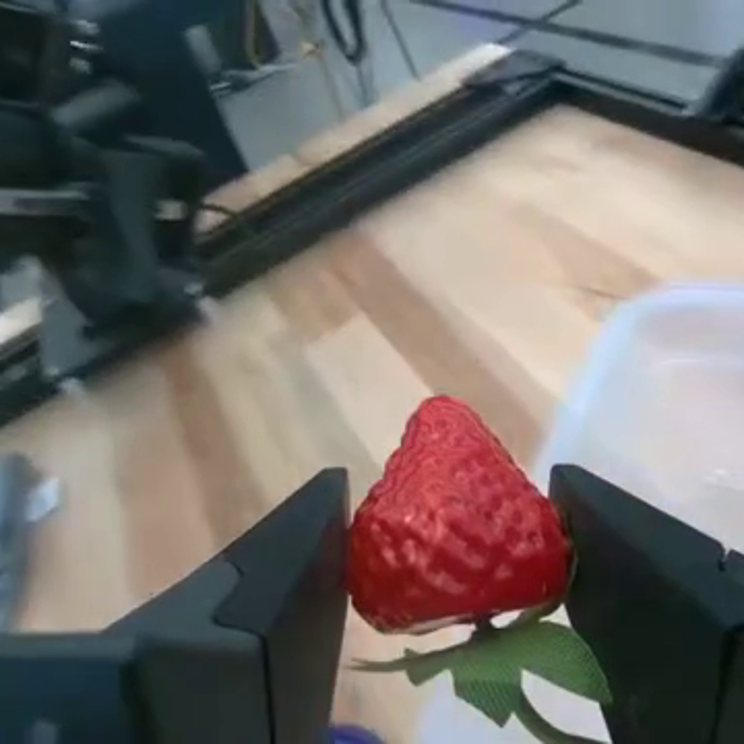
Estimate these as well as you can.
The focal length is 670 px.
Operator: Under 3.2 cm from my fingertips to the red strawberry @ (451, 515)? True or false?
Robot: true
